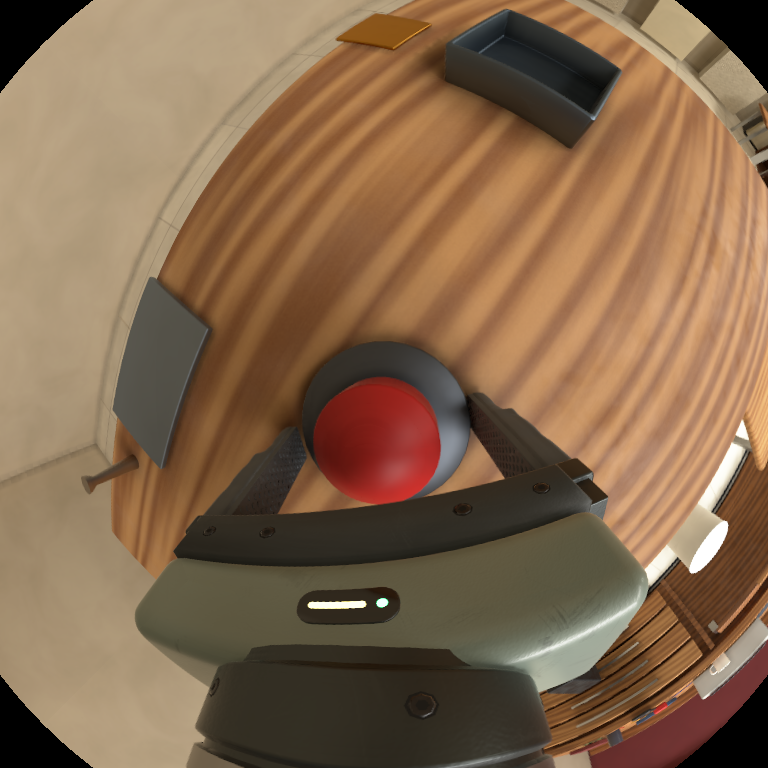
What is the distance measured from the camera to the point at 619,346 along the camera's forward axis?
162mm

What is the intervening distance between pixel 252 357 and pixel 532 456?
7.41 inches

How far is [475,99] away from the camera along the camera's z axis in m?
0.144

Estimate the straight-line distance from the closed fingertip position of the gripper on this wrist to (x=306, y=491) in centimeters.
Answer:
8.5

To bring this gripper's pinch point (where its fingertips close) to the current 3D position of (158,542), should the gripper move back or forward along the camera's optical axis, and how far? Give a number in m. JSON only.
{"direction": "forward", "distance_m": 0.074}

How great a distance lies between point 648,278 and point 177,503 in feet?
1.583

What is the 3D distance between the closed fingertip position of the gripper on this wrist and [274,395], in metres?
0.083

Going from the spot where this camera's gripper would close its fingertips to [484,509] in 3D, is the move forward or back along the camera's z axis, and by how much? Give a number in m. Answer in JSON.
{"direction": "back", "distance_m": 0.123}

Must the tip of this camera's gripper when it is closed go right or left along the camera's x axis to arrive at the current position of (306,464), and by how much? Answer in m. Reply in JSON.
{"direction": "left", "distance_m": 0.057}

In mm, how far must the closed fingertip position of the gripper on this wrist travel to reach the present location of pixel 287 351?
85

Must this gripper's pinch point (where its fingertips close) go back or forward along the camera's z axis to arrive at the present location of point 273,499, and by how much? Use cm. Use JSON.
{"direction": "back", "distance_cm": 5.6}

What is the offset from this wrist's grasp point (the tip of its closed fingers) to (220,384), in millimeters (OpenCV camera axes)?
(-129, -28, 21)

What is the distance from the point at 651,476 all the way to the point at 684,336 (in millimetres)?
126

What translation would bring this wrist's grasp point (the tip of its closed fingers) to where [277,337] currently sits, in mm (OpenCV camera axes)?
(-75, -61, 9)

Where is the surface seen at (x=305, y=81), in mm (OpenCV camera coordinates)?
(-72, -277, 155)

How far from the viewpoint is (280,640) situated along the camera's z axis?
0.033 meters

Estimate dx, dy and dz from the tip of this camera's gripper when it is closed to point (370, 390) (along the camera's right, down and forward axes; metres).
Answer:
(-0.006, -0.025, -0.043)

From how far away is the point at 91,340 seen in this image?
3.328 ft

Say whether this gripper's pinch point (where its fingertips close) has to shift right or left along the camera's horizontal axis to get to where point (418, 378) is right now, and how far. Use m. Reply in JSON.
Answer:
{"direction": "right", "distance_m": 0.020}

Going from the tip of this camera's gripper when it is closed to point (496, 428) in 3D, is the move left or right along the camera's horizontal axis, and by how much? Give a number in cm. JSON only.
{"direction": "right", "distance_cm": 5.2}
